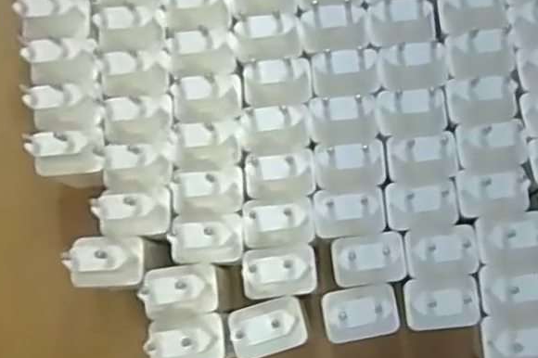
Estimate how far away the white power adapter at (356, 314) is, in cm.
34.6
